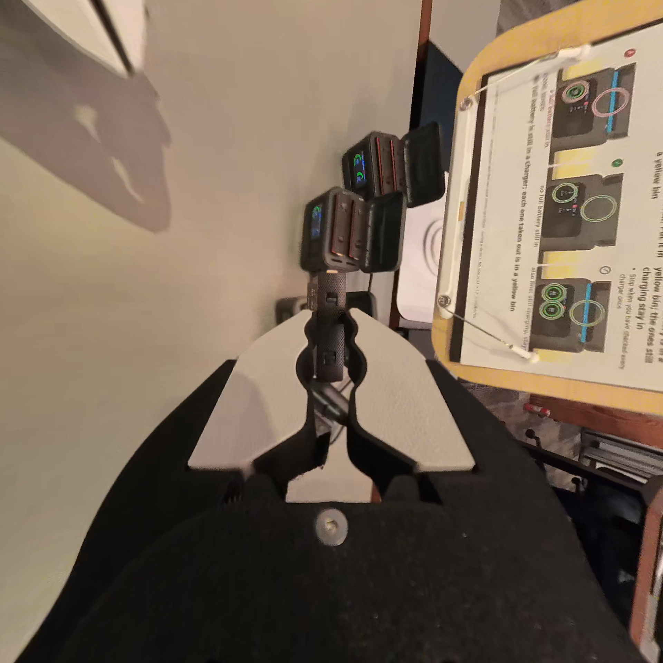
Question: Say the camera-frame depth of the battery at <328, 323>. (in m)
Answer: About 0.140 m

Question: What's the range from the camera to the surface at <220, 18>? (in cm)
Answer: About 24.2 cm

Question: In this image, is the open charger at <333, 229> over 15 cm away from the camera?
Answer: Yes

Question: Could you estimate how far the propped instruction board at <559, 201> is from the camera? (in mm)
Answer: About 243 mm

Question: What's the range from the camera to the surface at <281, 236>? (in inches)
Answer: About 11.3 in

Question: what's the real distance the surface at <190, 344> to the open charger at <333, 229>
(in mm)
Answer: About 169 mm

